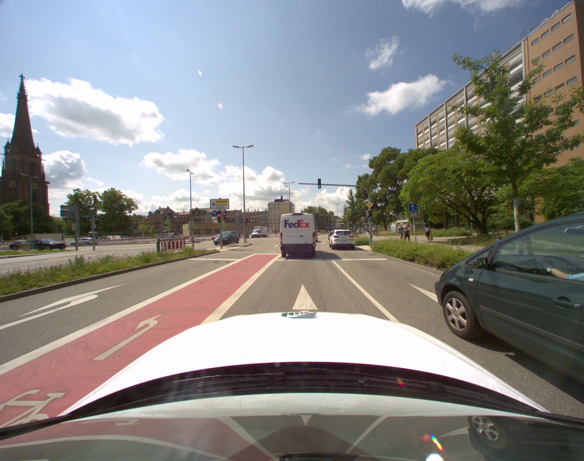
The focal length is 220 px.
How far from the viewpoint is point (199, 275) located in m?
7.72

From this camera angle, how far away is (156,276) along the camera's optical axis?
741cm

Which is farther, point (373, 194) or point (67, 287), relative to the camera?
point (373, 194)

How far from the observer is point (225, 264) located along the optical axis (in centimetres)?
1035

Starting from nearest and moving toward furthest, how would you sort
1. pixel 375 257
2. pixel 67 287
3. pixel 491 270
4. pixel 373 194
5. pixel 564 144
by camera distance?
pixel 491 270 < pixel 564 144 < pixel 67 287 < pixel 375 257 < pixel 373 194

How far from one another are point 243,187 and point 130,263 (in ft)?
64.2

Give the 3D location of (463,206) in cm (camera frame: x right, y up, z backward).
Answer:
(1435, 195, -1874)

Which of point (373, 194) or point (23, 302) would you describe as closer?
point (23, 302)

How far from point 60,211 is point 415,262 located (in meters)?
35.0

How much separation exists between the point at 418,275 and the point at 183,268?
8901 millimetres

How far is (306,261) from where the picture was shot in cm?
1111

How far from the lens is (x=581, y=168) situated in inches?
488

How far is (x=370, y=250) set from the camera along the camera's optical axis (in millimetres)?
16114

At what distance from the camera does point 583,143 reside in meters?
4.92

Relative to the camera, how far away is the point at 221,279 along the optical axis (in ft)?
23.0

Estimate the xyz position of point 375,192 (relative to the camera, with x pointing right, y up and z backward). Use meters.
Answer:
(17.45, 7.94, -48.31)

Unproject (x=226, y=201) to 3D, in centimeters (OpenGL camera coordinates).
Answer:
(-637, 253, -1987)

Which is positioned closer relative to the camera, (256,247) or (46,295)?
(46,295)

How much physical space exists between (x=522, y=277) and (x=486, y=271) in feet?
1.30

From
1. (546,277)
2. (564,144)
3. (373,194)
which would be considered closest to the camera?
(546,277)

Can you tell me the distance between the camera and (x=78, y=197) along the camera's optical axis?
7799cm

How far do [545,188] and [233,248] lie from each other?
21.8 meters

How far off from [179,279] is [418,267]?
341 inches
